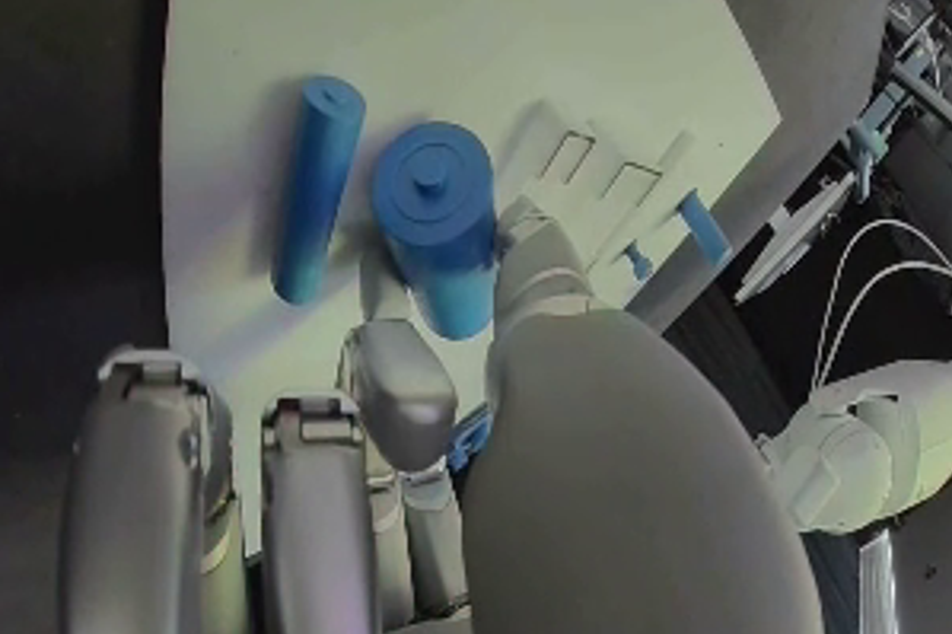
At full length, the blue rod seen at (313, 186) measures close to 5.0 cm.
